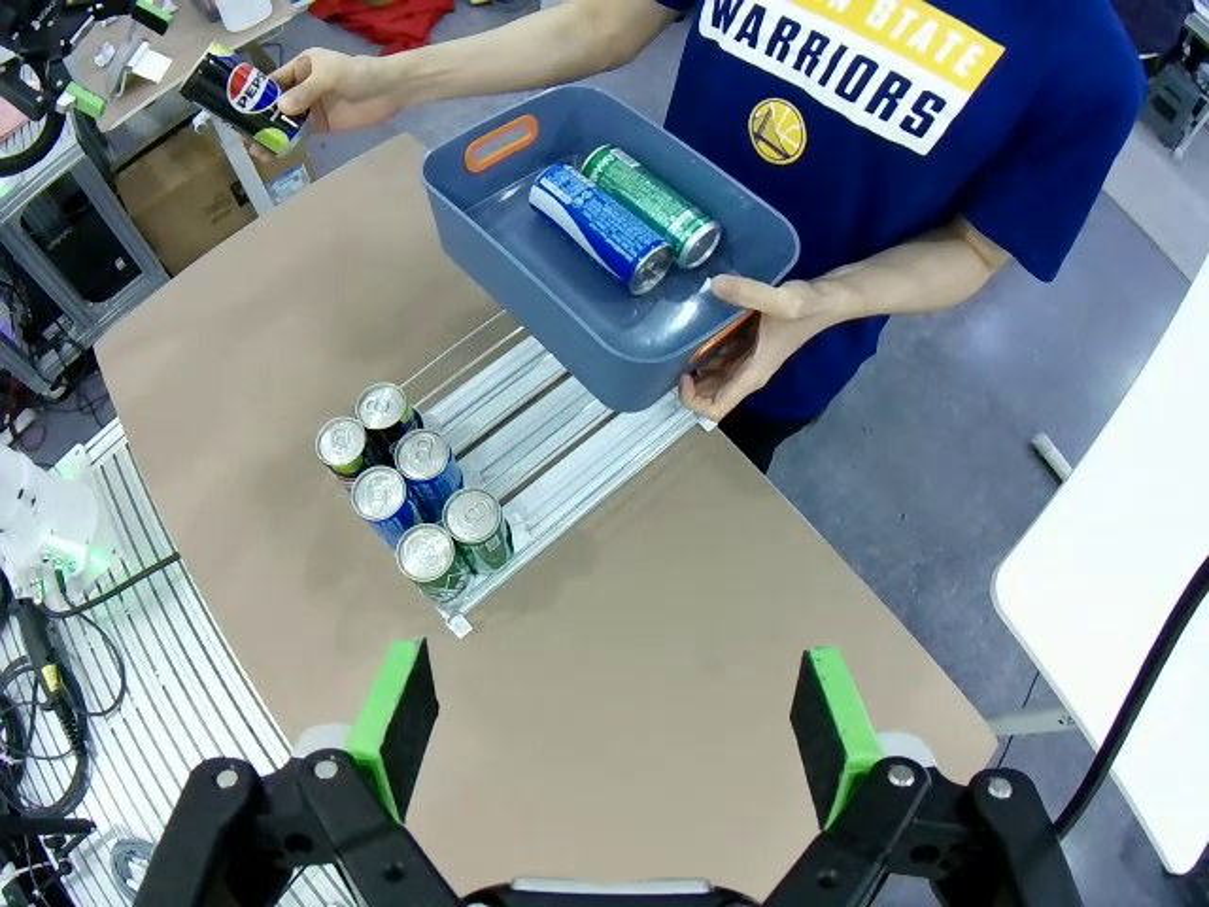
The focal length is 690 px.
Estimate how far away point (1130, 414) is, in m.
0.84
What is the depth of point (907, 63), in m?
0.45
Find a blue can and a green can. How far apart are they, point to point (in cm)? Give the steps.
Blue can: at (590, 216), depth ≈ 54.5 cm
Green can: at (694, 235), depth ≈ 54.0 cm
Offset across the image ≈ 8.7 cm
Depth offset = 54.5 - 54.0 = 0.5 cm
Straight-line distance = √(offset across the image² + depth offset²) = √(8.7² + 0.5²) = 8.7 cm
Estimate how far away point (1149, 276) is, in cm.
210.0
